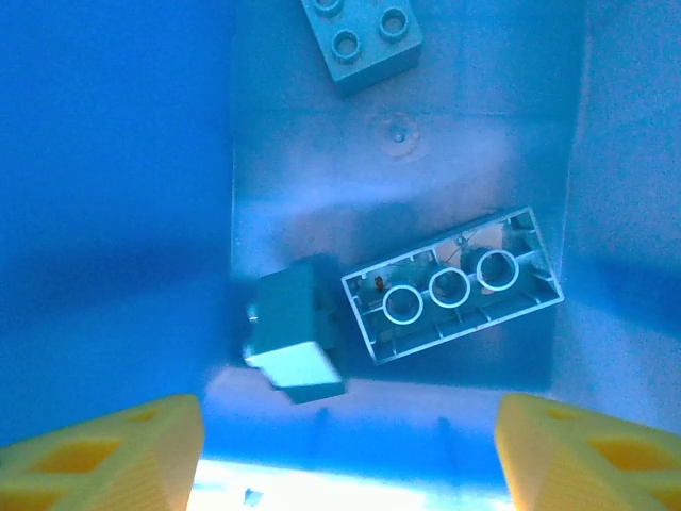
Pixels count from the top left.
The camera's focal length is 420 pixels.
Comparing point (581,493) and the upturned blue brick near (452,285), the more distant object is the upturned blue brick near (452,285).
The depth at point (389,381) is 16.1 cm.
The depth at point (160,408) is 8.1 cm.
Measured from the camera, point (532,28) is 14.4 cm away.
Point (305,247) sits 16.0 cm from the camera.
The straight-line distance between point (242,193) and the upturned blue brick near (452,285) is 8.7 cm.
Point (242,193) appears at a camera distance of 16.2 cm.
